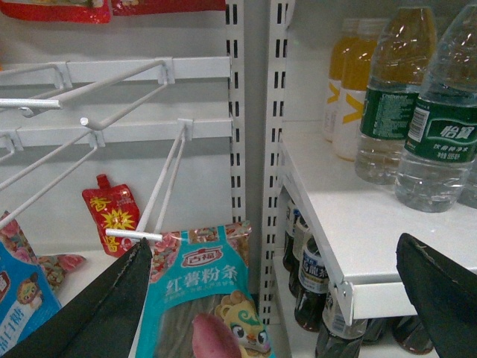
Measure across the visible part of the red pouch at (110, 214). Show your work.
Physical size ≈ 8.6 cm
Endpoints: (95, 221), (135, 205)
Apparent size = √((135 - 95)² + (221 - 205)²) = 43 px
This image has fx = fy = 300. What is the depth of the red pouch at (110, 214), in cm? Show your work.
Distance from the camera = focal length · physical size / apparent size = 300 · 8.6 / 43 = 60.0 cm
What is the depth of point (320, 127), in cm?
53.8
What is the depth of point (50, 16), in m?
0.39
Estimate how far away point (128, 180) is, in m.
0.56
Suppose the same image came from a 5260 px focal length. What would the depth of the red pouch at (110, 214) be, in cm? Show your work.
Distance from the camera = focal length · physical size / apparent size = 5260 · 8.6 / 43 = 1052.0 cm
